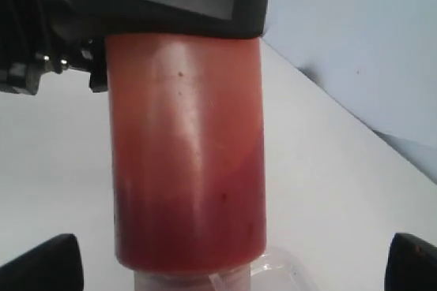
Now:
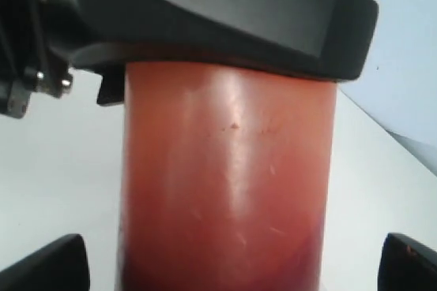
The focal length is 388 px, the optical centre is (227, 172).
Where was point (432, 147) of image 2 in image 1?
[416, 144]
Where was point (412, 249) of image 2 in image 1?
on the gripper
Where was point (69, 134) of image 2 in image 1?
[82, 148]
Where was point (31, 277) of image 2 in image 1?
on the gripper
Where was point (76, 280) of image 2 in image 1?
on the gripper
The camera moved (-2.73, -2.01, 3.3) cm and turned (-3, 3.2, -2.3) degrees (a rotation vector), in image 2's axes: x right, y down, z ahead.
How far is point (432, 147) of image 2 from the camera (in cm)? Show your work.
Match in image 1: (416, 144)
Lens distortion: small
With the camera's turn undone = (416, 144) rotated by (3, -3.2, 2.3) degrees = (392, 131)
Parallax in x = 392 - 432 = -40 px
Pixels from centre = 392 - 227 = 165 px
Depth = (focal length × move right - pixels from centre × move ahead) / parallax = (388 × (-2.73) - 165 × 3.3) / (-40) = (-1059.24 - 544.5) / (-40) = -1603.74 / (-40) = 40.1 cm
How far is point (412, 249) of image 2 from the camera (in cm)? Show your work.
Match in image 1: it moves with the camera, so can't triangulate
Depth by eye ≈ 10.4 cm
